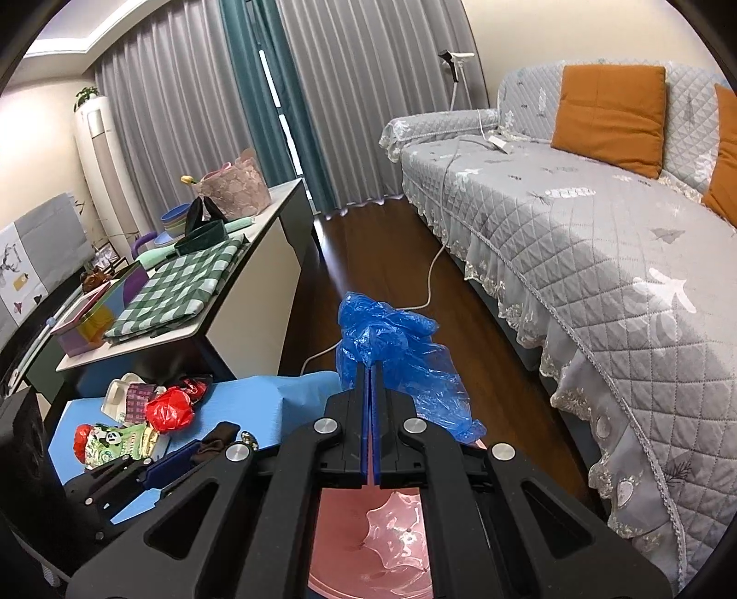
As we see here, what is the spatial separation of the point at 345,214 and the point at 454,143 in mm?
1035

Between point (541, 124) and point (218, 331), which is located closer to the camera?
point (218, 331)

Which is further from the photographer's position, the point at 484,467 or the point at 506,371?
the point at 506,371

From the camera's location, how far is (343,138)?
179.0 cm

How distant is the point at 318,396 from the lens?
41.2 cm

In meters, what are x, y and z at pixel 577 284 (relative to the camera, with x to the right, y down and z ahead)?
(0.284, -0.025, 0.307)

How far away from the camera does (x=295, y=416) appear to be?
0.340 m

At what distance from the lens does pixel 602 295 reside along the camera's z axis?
0.852 ft

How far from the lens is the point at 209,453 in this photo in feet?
0.523

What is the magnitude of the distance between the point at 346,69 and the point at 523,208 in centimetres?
186.5

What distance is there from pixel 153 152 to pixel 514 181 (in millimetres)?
2516

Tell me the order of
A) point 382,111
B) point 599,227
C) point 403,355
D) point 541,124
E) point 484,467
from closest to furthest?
1. point 484,467
2. point 403,355
3. point 599,227
4. point 541,124
5. point 382,111

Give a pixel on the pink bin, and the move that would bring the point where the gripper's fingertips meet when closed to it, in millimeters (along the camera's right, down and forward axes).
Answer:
[383, 530], offset (25, 377, 261)

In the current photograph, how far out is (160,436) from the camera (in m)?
0.282

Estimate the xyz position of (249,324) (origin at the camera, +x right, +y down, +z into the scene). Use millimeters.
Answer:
(-222, 40, 494)

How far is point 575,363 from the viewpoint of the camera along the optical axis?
1.080 feet

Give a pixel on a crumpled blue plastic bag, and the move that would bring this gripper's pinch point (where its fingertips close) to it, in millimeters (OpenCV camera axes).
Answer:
[392, 340], offset (10, -19, 1)

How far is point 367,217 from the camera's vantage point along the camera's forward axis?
180.0cm

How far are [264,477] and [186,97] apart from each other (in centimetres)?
249.2
